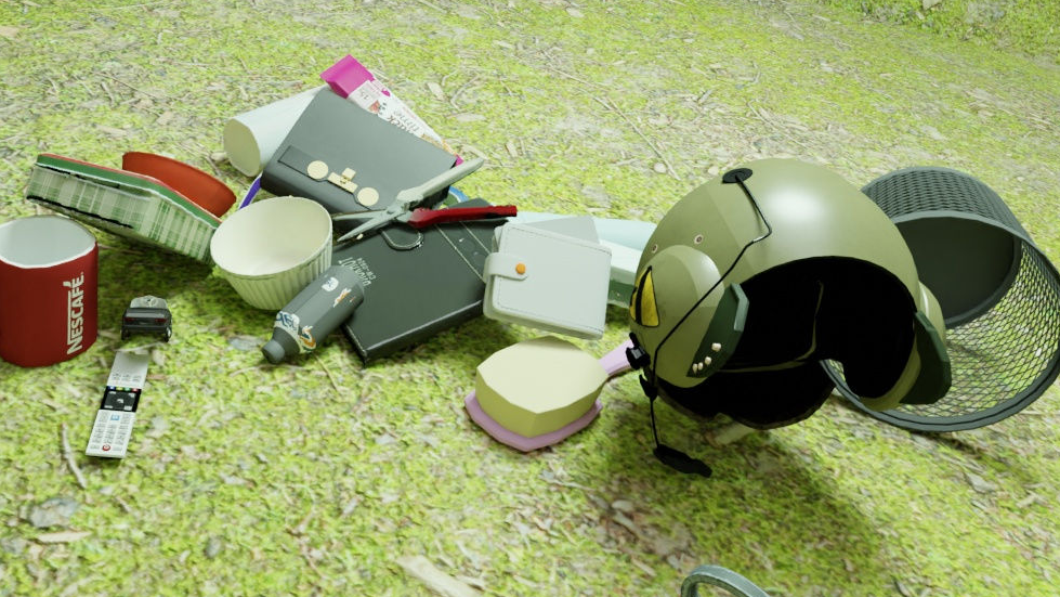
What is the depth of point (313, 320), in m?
0.87
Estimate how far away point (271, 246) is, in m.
0.91
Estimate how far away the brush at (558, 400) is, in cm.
90.6
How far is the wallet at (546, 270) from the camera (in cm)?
91.8
